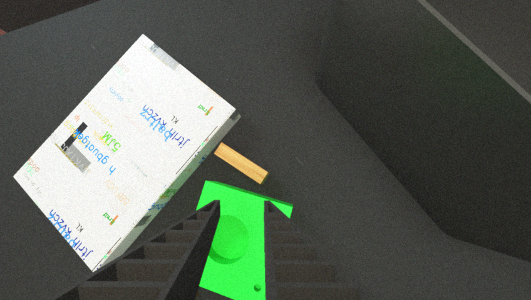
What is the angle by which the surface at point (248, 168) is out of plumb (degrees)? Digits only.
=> 90
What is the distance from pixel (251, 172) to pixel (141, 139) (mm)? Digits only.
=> 140
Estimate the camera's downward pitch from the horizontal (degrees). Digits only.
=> 78
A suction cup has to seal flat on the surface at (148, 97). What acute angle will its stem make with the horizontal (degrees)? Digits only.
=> 90
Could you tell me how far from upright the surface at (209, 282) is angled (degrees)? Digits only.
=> 90
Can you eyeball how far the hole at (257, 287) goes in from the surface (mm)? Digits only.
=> 7
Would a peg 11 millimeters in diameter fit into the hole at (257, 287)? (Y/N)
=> N.
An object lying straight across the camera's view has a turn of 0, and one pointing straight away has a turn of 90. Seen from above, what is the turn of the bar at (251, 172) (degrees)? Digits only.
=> 33
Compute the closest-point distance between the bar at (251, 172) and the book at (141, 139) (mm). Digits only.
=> 10
